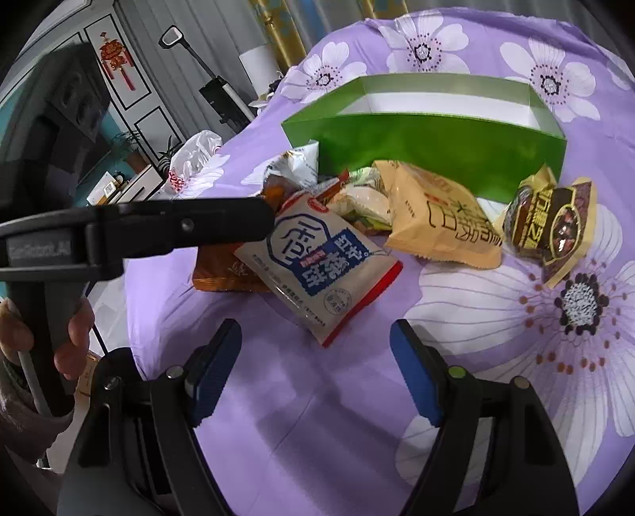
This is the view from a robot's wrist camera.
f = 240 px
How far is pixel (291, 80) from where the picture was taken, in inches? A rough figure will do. About 22 inches
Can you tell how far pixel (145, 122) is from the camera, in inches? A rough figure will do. About 62 inches
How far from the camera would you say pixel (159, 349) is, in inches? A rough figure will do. About 7 inches
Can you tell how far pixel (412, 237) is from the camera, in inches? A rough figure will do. About 4 inches
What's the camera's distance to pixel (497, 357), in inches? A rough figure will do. About 4 inches
